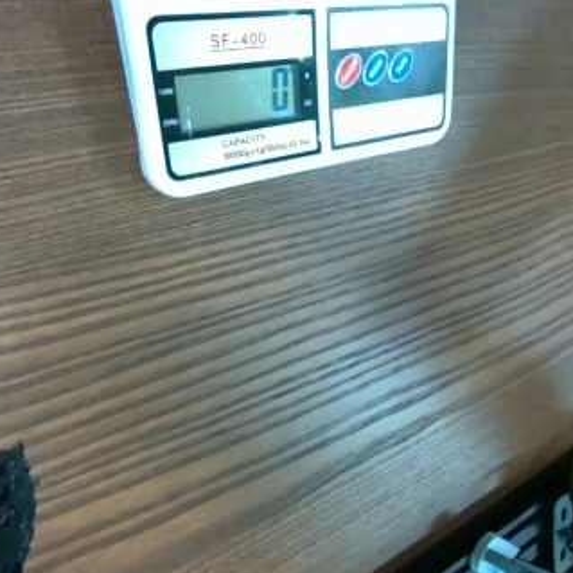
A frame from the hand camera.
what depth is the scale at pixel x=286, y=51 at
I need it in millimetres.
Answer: 219 mm
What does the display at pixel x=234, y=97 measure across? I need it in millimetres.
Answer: 19 mm
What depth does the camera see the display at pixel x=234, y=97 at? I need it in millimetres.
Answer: 213 mm
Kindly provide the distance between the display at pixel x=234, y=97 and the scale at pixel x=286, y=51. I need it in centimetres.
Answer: 2.8 cm
